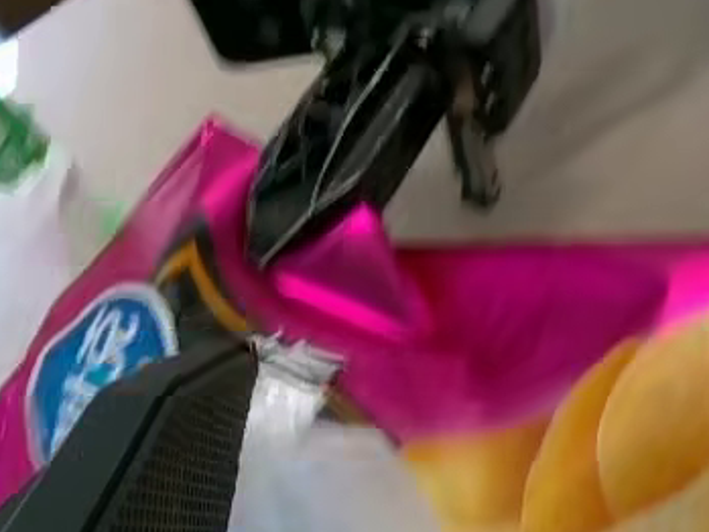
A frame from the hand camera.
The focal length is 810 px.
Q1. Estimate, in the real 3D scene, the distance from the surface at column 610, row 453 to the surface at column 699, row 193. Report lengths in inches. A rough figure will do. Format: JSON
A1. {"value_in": 3}

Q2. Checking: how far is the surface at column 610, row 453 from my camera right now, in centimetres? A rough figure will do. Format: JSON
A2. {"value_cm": 16}

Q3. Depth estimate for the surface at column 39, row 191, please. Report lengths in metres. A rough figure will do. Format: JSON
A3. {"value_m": 0.28}

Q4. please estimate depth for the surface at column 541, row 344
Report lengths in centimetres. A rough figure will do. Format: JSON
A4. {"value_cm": 19}

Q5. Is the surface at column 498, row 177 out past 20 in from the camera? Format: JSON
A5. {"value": false}

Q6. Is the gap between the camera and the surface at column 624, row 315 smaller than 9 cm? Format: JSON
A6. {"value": false}

